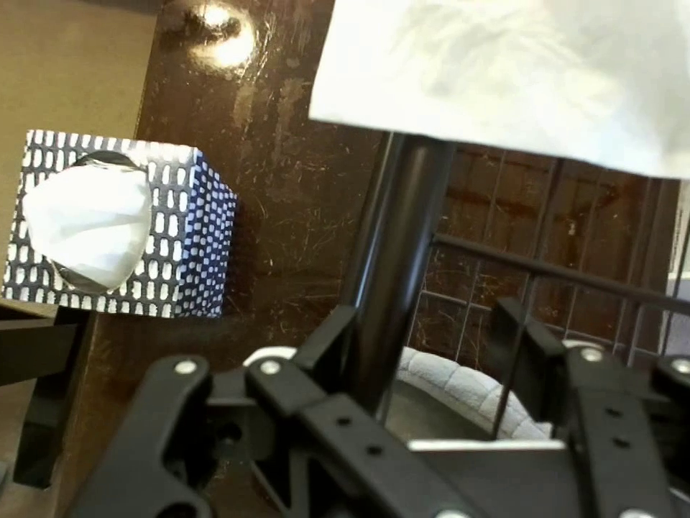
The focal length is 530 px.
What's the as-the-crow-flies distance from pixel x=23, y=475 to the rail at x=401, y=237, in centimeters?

About 129.0 cm.

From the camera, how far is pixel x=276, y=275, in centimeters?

About 45.8 cm.

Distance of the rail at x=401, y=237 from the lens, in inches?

About 5.6 in.

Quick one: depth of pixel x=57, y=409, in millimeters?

About 1121 mm.

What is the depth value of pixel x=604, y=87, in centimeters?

About 14.0 cm.

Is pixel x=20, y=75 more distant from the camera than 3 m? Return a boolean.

False

